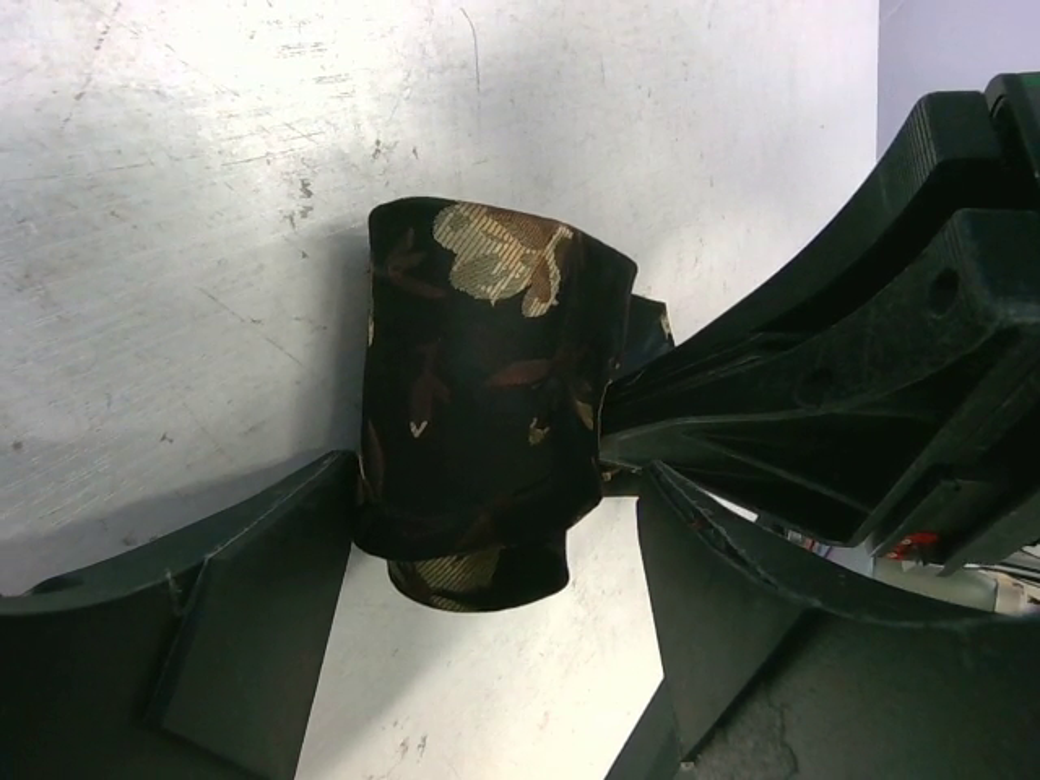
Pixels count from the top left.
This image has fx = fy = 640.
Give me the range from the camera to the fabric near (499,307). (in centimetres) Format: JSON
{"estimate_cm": 12.0}

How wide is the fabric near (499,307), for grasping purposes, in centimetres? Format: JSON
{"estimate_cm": 5.1}

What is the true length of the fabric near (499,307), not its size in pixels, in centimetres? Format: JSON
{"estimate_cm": 8.3}

